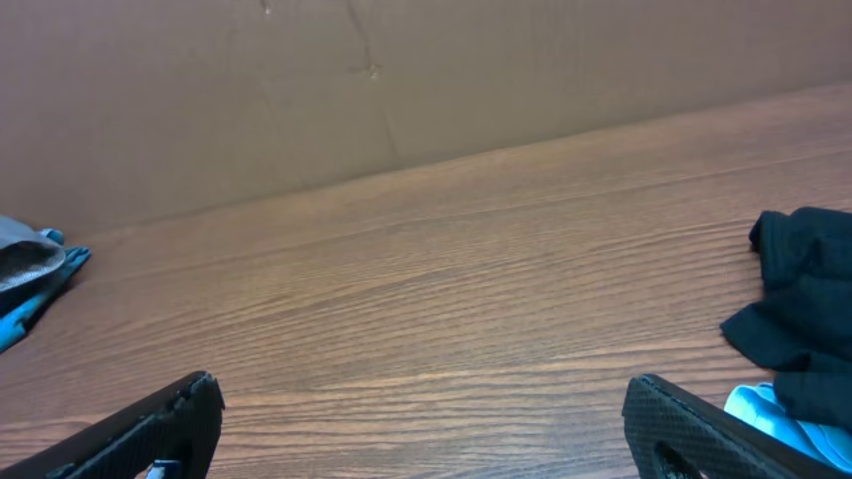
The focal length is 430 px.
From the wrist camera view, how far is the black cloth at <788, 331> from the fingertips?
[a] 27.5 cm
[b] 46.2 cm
a
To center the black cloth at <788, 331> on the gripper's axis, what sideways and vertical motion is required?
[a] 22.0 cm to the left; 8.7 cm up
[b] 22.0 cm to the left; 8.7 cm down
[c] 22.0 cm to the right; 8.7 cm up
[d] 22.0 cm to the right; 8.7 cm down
d
